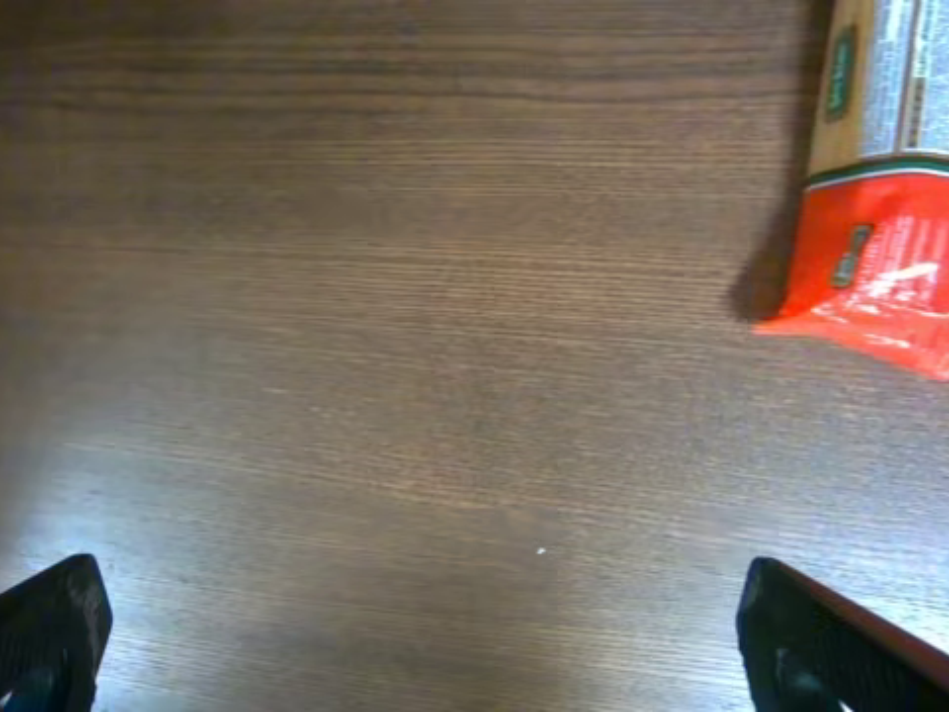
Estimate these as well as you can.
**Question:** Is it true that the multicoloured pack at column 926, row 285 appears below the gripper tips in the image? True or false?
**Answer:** false

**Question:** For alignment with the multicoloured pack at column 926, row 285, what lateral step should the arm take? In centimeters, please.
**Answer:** 16.8 cm to the right

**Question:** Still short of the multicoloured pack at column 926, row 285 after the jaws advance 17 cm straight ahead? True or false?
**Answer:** false

